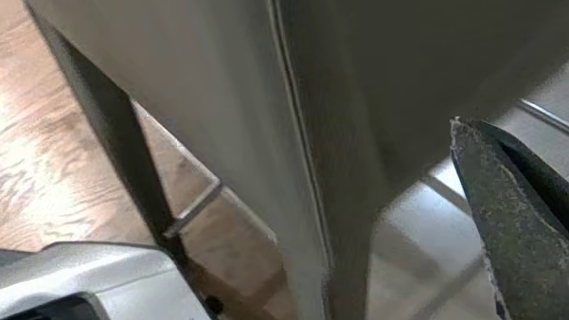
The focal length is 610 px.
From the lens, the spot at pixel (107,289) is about 69.6cm away.
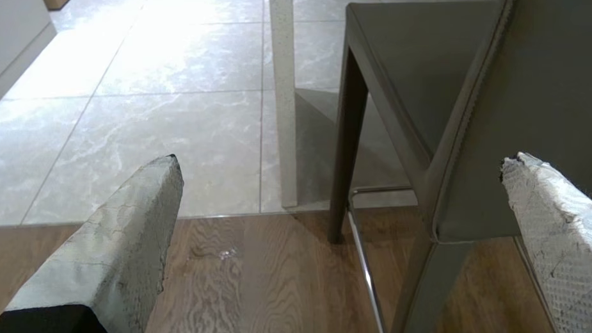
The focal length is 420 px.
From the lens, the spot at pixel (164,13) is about 203.4cm away.
